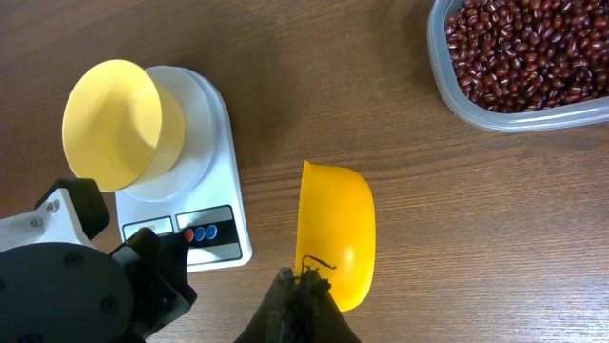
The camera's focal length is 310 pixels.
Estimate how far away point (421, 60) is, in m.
0.28
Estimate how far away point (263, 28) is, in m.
0.33
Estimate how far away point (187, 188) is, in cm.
30.8
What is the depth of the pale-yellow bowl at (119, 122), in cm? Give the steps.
True size ≈ 12.0 cm
Edges: (72, 91), (168, 170)
Apparent size = √((168 - 72)² + (170 - 91)²) = 124 px
Distance = focal length · true size / apparent size = 310 · 12.0 / 124 = 30.0 cm
